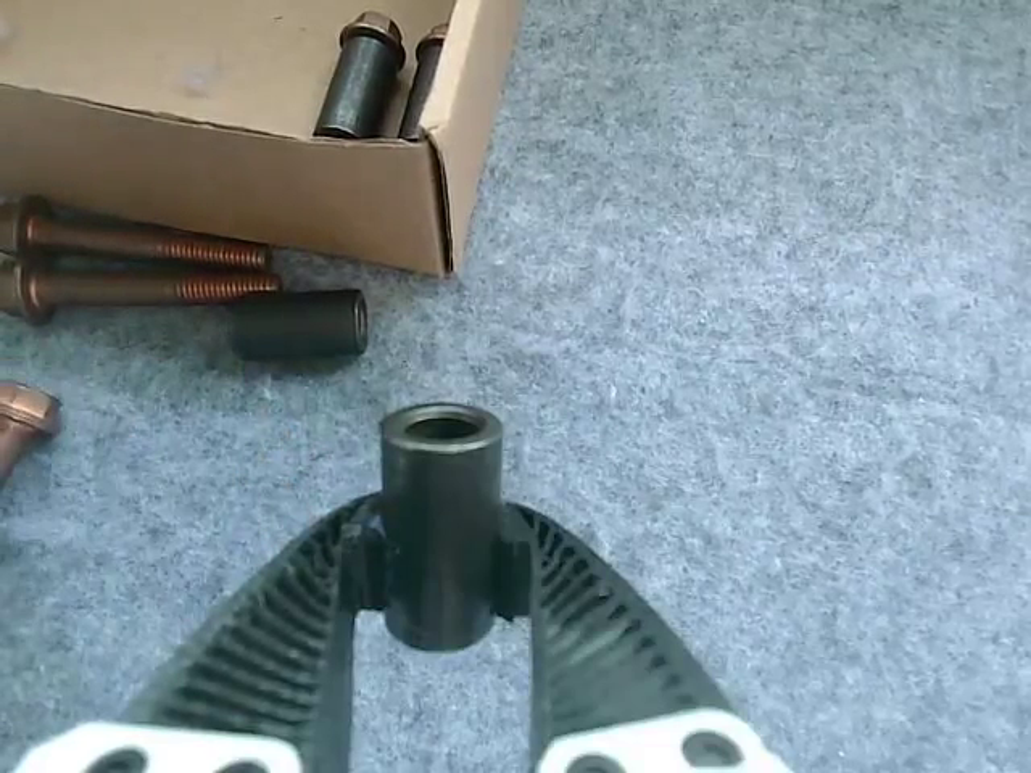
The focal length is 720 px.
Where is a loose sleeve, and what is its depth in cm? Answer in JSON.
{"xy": [302, 322], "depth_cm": 19.5}
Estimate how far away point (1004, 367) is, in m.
0.21
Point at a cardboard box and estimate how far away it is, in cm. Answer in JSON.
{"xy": [258, 194], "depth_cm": 17.8}
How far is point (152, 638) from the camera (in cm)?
18.7
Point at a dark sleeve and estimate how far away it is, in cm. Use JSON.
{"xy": [438, 516], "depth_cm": 10.8}
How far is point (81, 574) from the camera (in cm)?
19.2
